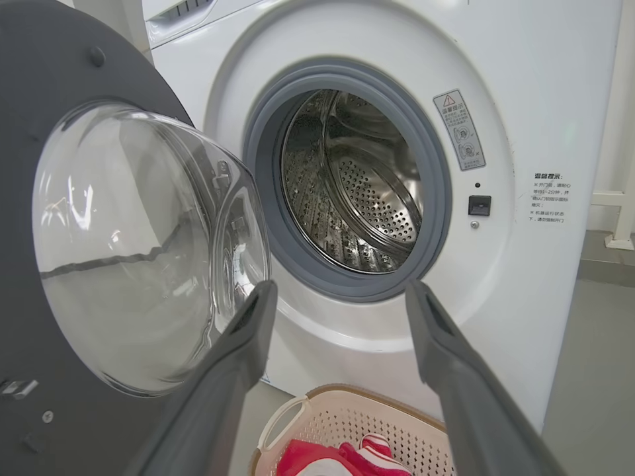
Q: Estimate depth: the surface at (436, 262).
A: 411 millimetres
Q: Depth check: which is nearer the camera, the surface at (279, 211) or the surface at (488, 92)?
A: The surface at (488, 92)
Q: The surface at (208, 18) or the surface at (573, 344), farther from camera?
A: The surface at (573, 344)
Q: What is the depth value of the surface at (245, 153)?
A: 535 millimetres
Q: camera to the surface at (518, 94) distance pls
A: 288 millimetres
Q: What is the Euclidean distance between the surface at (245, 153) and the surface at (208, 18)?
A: 186 millimetres
